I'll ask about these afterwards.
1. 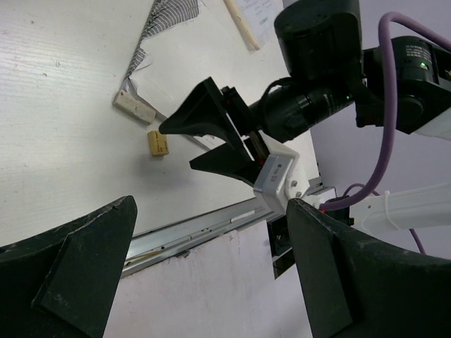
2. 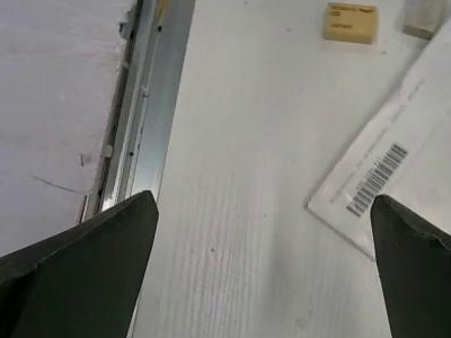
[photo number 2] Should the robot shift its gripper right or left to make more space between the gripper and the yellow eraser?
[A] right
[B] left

[B]

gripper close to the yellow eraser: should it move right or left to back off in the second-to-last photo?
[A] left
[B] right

[B]

